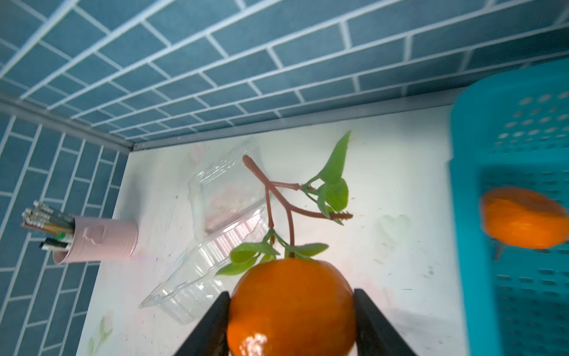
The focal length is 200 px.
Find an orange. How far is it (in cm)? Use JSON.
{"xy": [291, 307], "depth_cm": 6.9}
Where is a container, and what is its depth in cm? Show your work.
Location: (105, 239)
Edge pixels: (93, 217), (96, 260)
Size in pixels = √((96 − 93)² + (260 − 217)²) = 43 px
Actual size ≈ 9.1 cm
Depth = focal length × actual size ÷ size in pixels = 200 × 9.1 ÷ 43 = 42.3 cm
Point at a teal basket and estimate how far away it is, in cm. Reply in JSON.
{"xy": [510, 113], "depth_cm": 17.4}
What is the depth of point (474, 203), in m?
0.153
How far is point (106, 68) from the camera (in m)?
0.328
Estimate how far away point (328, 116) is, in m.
0.350
